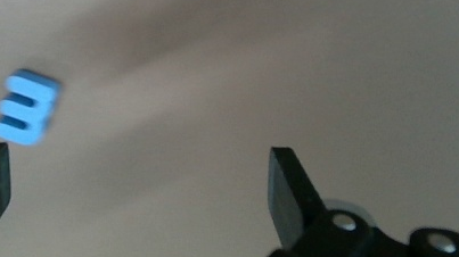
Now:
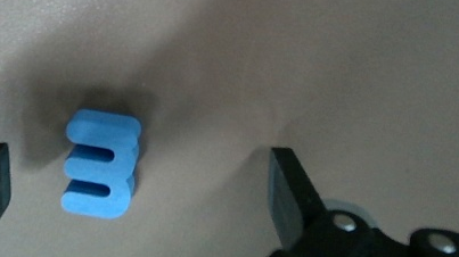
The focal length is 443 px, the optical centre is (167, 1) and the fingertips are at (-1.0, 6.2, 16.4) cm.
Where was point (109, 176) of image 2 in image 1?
[30, 117]
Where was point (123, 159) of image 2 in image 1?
[42, 107]
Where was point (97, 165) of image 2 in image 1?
[23, 108]
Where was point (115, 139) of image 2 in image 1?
[39, 93]
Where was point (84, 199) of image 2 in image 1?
[9, 129]
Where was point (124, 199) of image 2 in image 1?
[37, 134]
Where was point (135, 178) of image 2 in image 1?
[48, 121]
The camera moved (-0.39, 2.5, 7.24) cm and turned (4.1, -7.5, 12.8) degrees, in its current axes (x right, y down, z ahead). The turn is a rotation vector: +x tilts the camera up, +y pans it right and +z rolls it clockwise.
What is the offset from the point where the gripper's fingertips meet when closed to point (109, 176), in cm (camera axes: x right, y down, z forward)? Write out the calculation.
Same point in image 1: (30, 117)
Lens distortion: small, but the shift is too small to rely on once the turn is undone
Estimated depth ≈ 15.0 cm
Right of the camera = (x − centre x) × depth ÷ focal length = (109 − 167) × 15.0 ÷ 443 = -2.0 cm
Down from the camera = (y − centre y) × depth ÷ focal length = (176 − 1) × 15.0 ÷ 443 = 5.9 cm
Offset = (right, down, depth) − fingertips = (-2.0, 5.9, 15.0) − (-1.0, 6.2, 16.4) = (-1.0, -0.3, -1.4) cm
Between the fingers? yes
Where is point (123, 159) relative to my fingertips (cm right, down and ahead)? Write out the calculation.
Same point in image 1: (42, 107)
Lens distortion: small
Corrected for the turn = (42, 107) rotated by (-4.1, 7.5, -12.8) degrees = (130, 157)
Disparity in x = 130 − 123 = 7 px, too small to triangulate
Estimated depth ≈ 14.8 cm
Right of the camera = (x − centre x) × depth ÷ focal length = (123 − 167) × 14.8 ÷ 443 = -1.5 cm
Down from the camera = (y − centre y) × depth ÷ focal length = (159 − 1) × 14.8 ÷ 443 = 5.3 cm
Offset = (right, down, depth) − fingertips = (-1.5, 5.3, 14.8) − (-1.0, 6.2, 16.4) = (-0.5, -0.9, -1.6) cm
Between the fingers? maybe
